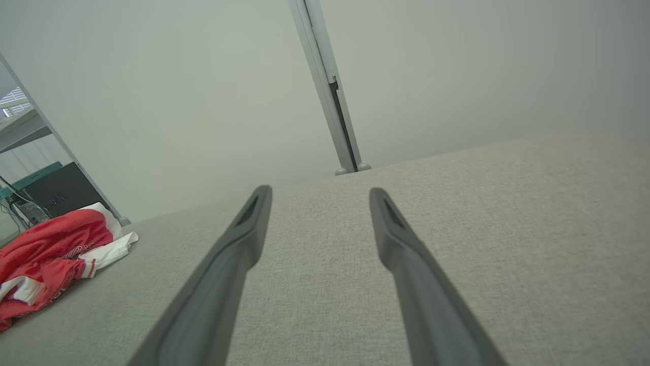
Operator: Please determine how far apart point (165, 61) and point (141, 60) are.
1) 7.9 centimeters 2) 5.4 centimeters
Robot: 1) 7.9 centimeters
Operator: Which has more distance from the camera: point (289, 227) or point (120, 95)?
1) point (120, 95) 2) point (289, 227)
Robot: 1) point (120, 95)
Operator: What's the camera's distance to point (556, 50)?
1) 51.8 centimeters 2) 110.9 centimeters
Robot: 1) 51.8 centimeters
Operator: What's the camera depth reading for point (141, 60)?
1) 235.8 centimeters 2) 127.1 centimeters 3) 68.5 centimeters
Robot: 3) 68.5 centimeters
